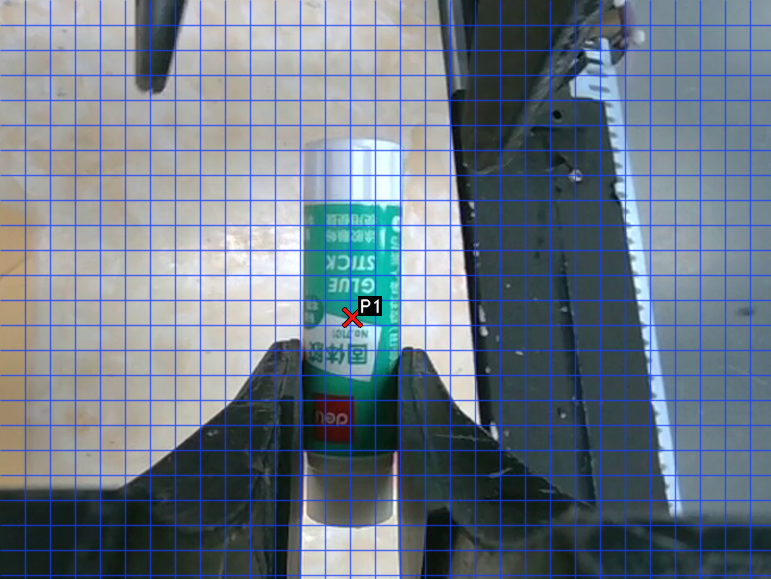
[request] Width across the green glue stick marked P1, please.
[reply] 19 millimeters
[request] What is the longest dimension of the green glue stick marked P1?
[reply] 73 millimeters
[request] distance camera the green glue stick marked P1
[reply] 133 millimeters
